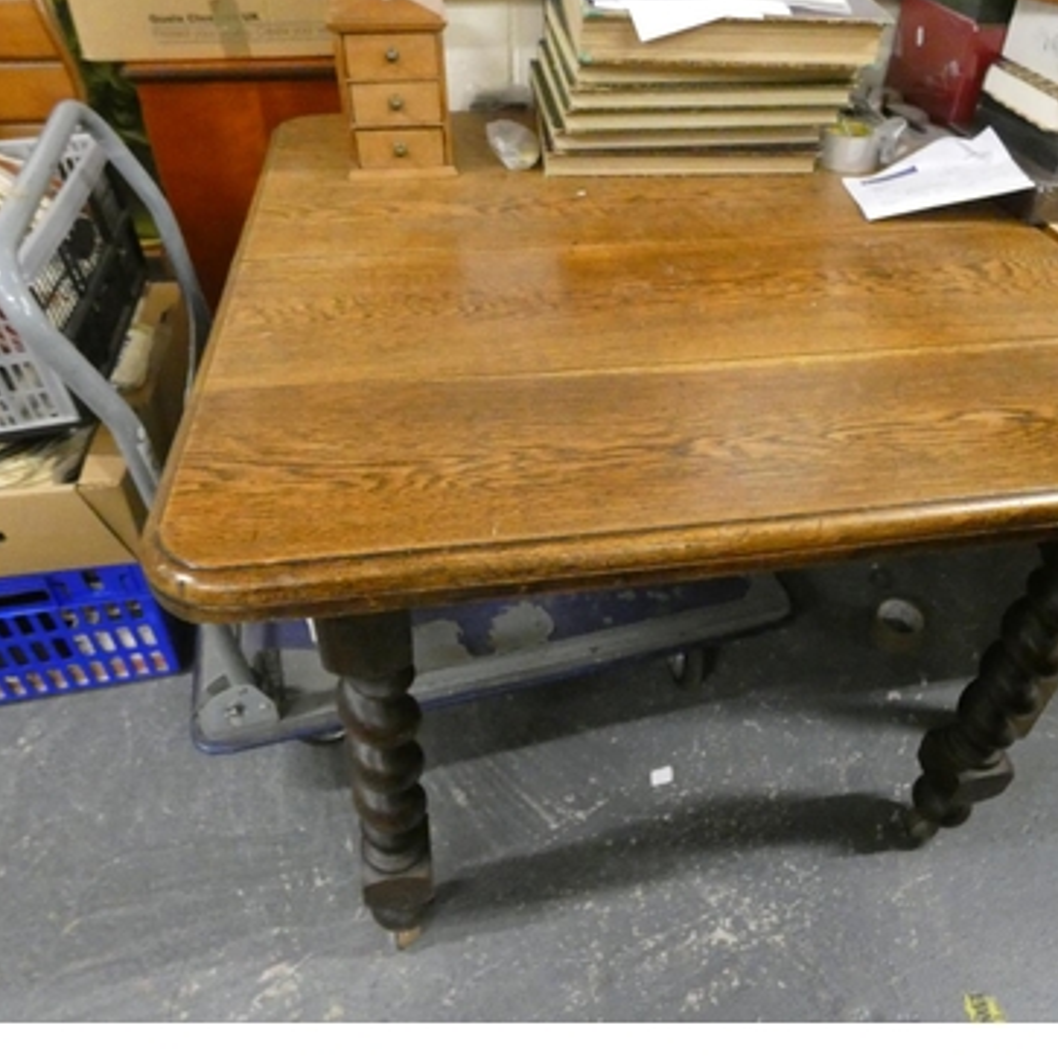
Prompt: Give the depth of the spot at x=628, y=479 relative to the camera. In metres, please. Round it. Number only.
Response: 0.90

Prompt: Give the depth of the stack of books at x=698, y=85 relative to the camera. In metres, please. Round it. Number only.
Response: 1.35

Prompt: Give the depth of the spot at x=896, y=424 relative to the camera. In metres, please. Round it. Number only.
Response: 0.98

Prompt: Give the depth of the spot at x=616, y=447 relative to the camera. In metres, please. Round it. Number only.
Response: 0.93

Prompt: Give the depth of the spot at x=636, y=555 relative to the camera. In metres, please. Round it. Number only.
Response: 0.85

